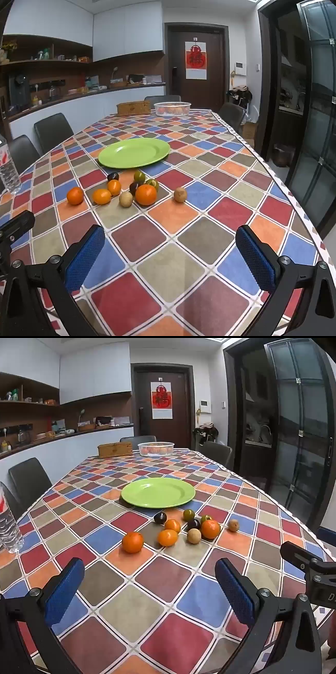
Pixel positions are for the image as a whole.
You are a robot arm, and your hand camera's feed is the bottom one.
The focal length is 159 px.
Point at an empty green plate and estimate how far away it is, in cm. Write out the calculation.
Pixel: (158, 492)
Edges: (120, 492), (195, 492)
Apparent size = 195 - 120 = 75 px
True size ~ 22.0 cm
Depth = focal length * true size / apparent size = 159 * 22.0 / 75 = 46.6 cm
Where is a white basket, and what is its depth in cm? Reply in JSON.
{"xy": [155, 448], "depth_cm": 99.1}
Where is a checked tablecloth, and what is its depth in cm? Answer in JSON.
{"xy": [156, 601], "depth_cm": 19.7}
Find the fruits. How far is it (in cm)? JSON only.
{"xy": [172, 527], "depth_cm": 30.7}
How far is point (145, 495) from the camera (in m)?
0.479
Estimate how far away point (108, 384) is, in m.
1.520
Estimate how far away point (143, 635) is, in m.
0.153
